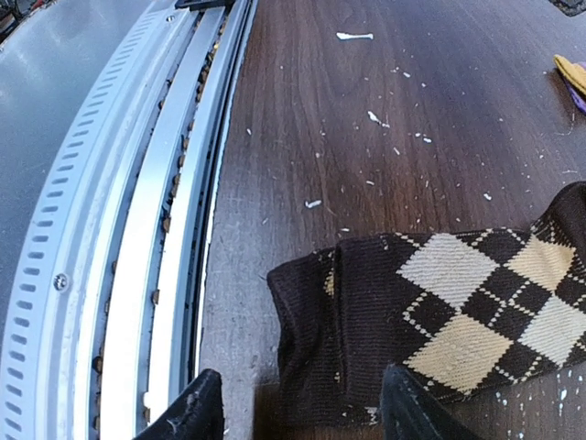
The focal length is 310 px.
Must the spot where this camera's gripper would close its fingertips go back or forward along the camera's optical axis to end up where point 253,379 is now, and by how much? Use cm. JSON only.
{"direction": "forward", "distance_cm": 2.9}

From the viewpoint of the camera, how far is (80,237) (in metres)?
0.155

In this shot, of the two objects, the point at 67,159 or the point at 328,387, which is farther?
the point at 67,159

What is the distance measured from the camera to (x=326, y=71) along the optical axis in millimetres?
210

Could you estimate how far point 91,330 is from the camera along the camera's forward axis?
0.428 feet

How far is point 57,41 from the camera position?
296mm

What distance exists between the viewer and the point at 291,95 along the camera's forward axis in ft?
0.651

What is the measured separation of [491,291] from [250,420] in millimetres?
124

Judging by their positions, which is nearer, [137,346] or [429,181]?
[137,346]

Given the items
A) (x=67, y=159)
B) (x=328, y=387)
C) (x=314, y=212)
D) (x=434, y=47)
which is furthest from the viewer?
(x=434, y=47)

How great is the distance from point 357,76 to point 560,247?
174 millimetres

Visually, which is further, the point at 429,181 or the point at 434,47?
the point at 434,47

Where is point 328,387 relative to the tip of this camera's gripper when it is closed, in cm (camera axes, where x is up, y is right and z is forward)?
(-1.4, 1.1, 2.1)

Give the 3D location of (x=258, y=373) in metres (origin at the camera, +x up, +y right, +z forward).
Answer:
(-0.067, -0.017, 0.122)

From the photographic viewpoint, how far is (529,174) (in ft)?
0.531

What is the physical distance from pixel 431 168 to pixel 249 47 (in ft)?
0.579

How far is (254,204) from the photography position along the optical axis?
0.161 m

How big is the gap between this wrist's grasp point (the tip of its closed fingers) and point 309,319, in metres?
0.037

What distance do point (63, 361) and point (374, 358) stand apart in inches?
6.18

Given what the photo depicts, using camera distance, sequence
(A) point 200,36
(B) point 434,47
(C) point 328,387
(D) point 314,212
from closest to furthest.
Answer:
(C) point 328,387
(D) point 314,212
(B) point 434,47
(A) point 200,36

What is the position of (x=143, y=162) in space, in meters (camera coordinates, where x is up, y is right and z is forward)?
(0.036, -0.101, 0.185)

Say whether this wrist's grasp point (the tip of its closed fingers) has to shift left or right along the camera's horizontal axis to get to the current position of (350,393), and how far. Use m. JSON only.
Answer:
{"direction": "right", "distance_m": 0.020}

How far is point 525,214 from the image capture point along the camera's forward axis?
5.89 inches

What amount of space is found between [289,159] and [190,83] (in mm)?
110

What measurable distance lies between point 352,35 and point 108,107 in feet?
0.693

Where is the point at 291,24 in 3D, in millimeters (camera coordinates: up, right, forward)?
(177, -5, 247)

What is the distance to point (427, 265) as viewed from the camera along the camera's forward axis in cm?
13.2
